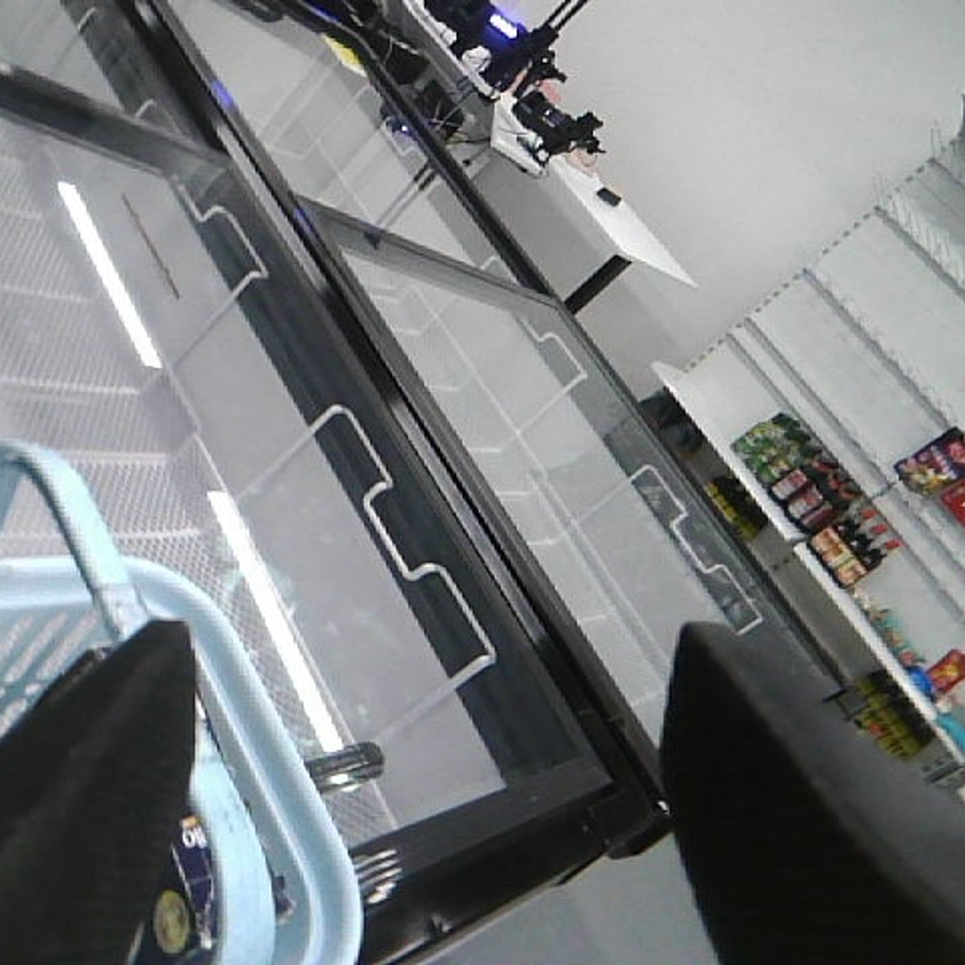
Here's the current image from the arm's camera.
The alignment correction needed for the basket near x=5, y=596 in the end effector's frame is 0.164 m to the left and 0.124 m down.
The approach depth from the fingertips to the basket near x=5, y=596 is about 0.234 m.
